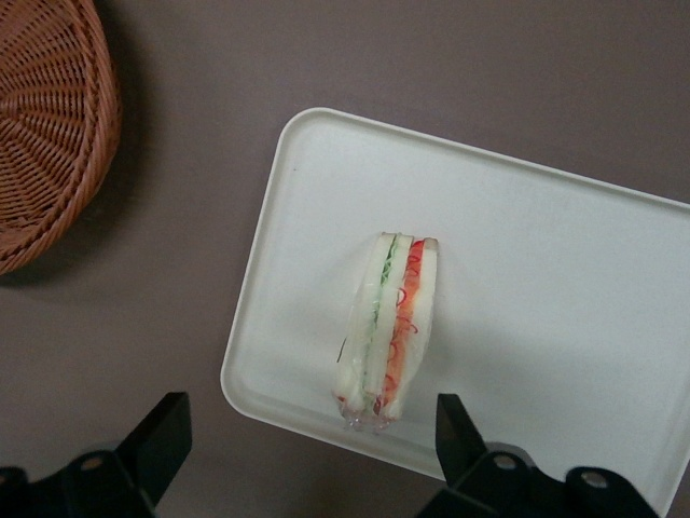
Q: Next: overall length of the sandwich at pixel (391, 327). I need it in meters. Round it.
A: 0.14 m.
